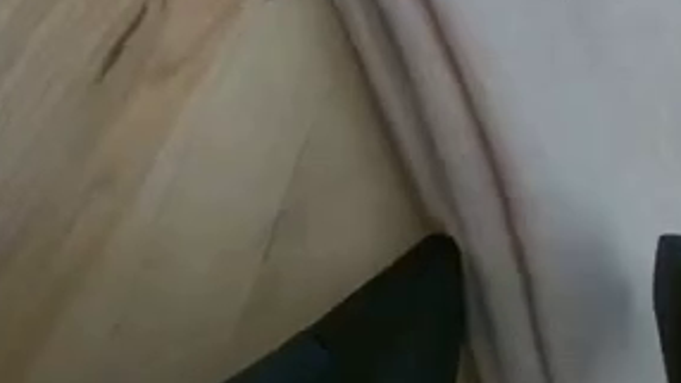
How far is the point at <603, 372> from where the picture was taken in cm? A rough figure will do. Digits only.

10

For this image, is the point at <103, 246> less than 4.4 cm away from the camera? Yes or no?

no

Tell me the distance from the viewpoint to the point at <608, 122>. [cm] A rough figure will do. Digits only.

10

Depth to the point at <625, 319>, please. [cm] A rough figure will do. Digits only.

10

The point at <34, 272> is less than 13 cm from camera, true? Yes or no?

yes

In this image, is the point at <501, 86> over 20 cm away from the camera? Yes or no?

no

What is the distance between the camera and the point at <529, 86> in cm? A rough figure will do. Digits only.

10

